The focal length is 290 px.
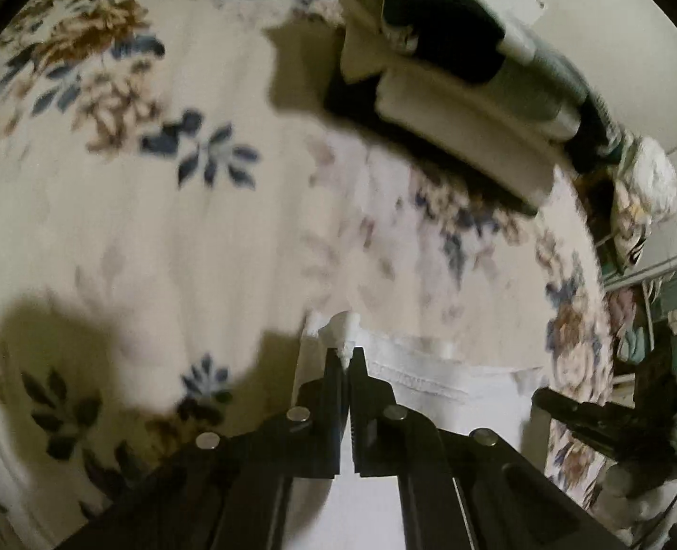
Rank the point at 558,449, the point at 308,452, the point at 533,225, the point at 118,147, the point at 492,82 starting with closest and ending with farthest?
the point at 308,452 < the point at 118,147 < the point at 492,82 < the point at 558,449 < the point at 533,225

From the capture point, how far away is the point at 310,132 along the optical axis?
0.199 m

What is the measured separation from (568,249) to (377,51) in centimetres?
44.4

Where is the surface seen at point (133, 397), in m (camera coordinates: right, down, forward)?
(-0.097, 0.057, 0.103)

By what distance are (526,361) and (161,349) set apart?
0.999ft

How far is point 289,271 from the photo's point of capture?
160 millimetres

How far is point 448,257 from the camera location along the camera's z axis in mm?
226

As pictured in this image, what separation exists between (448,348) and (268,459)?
0.547ft

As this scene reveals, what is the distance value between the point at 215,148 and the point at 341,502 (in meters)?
0.227

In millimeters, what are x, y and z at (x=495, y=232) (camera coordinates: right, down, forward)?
(167, -45, 276)

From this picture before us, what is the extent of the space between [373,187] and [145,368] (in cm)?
18.9

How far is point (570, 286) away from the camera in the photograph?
1.145 ft

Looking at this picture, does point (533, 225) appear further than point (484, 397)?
Yes

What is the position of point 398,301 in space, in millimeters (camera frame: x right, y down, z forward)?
(39, 18, 188)

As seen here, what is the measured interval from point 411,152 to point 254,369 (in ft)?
0.747

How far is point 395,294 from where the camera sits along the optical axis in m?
0.189

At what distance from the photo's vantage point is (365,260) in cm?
18.6

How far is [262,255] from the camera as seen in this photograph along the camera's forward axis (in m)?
0.155

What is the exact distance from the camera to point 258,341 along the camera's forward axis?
0.141m

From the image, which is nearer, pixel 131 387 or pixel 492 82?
pixel 131 387

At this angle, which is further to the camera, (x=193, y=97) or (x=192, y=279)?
(x=193, y=97)

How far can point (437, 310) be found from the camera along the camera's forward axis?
202mm

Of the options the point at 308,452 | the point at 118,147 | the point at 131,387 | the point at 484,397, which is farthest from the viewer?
the point at 484,397
